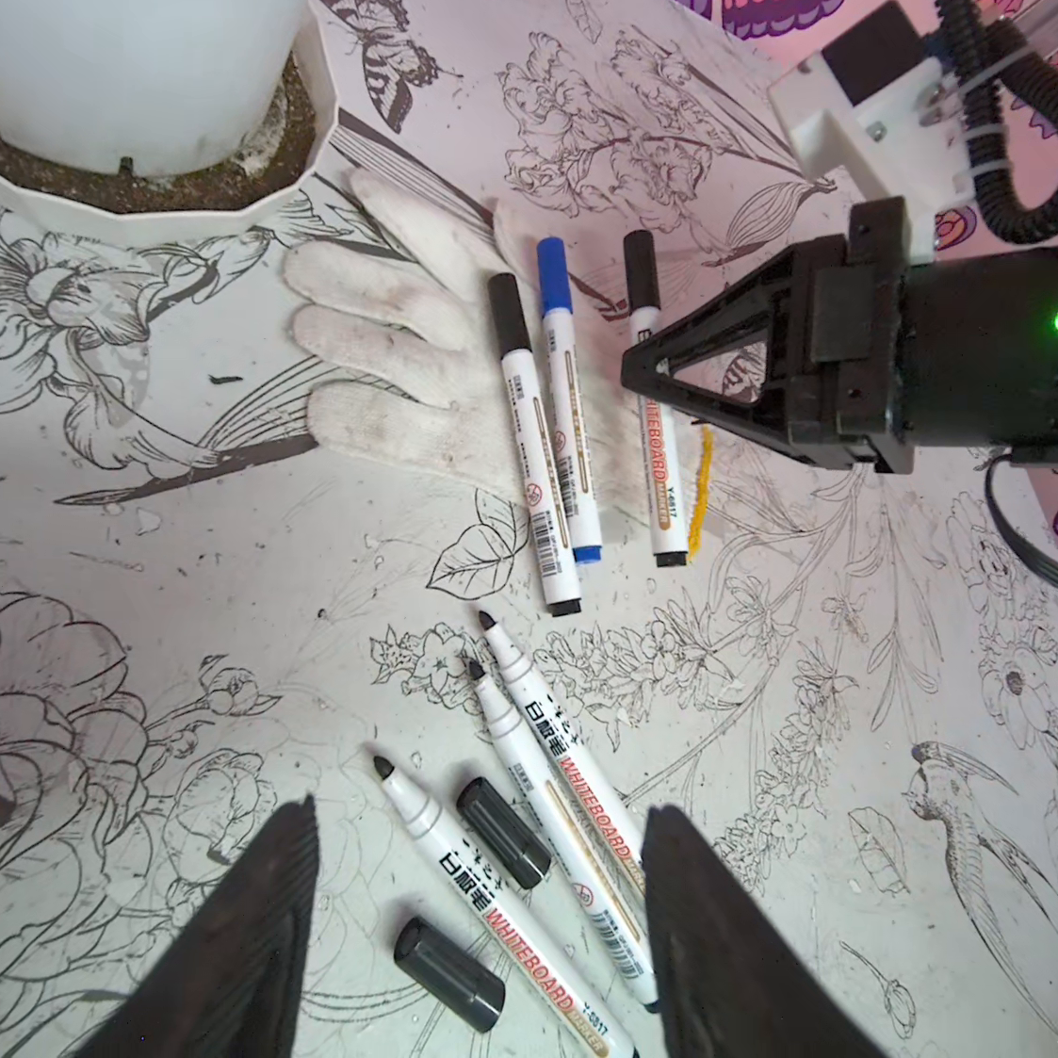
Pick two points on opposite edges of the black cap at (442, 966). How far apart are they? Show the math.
Real span ≈ 3.7 cm
Edge pixels: (400, 932), (500, 1014)
Apparent span = √((500 - 400)² + (1014 - 932)²) = 129 px
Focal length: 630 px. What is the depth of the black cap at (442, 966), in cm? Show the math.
Distance = focal length · real span / apparent span = 630 · 3.7 / 129 = 18.1 cm
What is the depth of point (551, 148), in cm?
35.5
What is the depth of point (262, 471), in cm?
21.6
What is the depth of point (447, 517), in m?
0.247
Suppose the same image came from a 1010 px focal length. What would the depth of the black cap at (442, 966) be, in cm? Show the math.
Distance = focal length · real span / apparent span = 1010 · 3.7 / 129 = 29.0 cm
